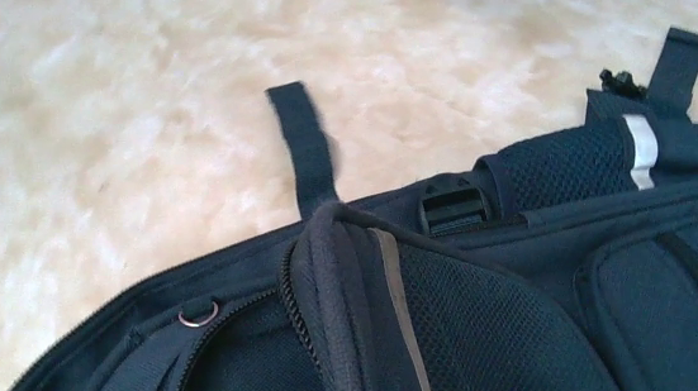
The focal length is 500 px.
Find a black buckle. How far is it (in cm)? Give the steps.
Position in the image: (454, 205)
Edges: (419, 209), (485, 196)
Size in pixels = √((485 − 419)² + (209 − 196)²) = 67 px
Physical size ≈ 3.1 cm
Depth = focal length × physical size / size in pixels = 500 × 3.1 / 67 = 23.1 cm
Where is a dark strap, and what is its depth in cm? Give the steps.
Position in the image: (304, 138)
Edges: (290, 153), (327, 142)
Size in pixels = √((327 − 290)² + (153 − 142)²) = 39 px
Physical size ≈ 2.4 cm
Depth = focal length × physical size / size in pixels = 500 × 2.4 / 39 = 30.8 cm
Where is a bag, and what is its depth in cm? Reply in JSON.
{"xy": [240, 343], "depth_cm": 17.0}
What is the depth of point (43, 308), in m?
0.261
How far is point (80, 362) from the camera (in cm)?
19.9
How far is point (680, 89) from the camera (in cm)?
31.4
